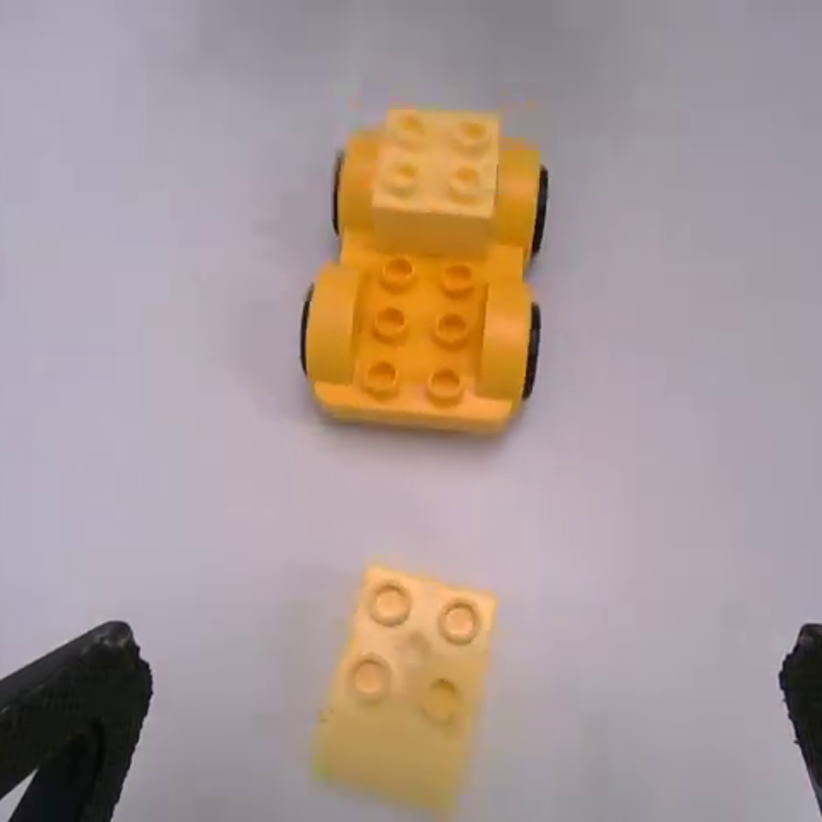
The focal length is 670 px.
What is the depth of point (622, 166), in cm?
22.7
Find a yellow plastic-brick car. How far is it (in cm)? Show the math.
Pixel: (418, 334)
Endpoints: (412, 424), (438, 112)
Size in the image = sqrt((438 - 412)**2 + (424 - 112)**2) = 313 px
Actual size ~ 8.6 cm
Depth = focal length * actual size / size in the image = 670 * 8.6 / 313 = 18.4 cm
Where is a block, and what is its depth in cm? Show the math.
Pixel: (406, 692)
Endpoints: (336, 670), (480, 708)
Size in the image = sqrt((480 - 336)**2 + (708 - 670)**2) = 149 px
Actual size ~ 3.2 cm
Depth = focal length * actual size / size in the image = 670 * 3.2 / 149 = 14.4 cm
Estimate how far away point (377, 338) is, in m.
0.172
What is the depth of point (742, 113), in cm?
23.8
